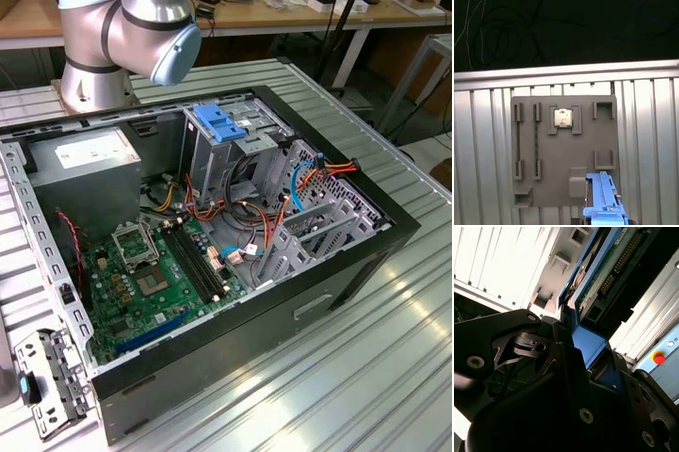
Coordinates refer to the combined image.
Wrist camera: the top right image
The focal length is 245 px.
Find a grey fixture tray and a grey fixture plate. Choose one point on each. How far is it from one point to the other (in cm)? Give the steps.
Grey fixture tray: at (547, 169), depth ≈ 48.0 cm
Grey fixture plate: at (562, 169), depth ≈ 48.1 cm
Gap in the image plane ≈ 2.9 cm
Depth gap = 48.1 - 48.0 = 0.1 cm
Distance = √(gap in the image plane² + depth gap²) = √(2.9² + 0.1²) = 2.9 cm
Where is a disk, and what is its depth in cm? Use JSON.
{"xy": [602, 193], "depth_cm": 18.3}
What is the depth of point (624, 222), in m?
0.13
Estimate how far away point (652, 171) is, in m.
0.49
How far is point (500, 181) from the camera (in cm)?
49.0
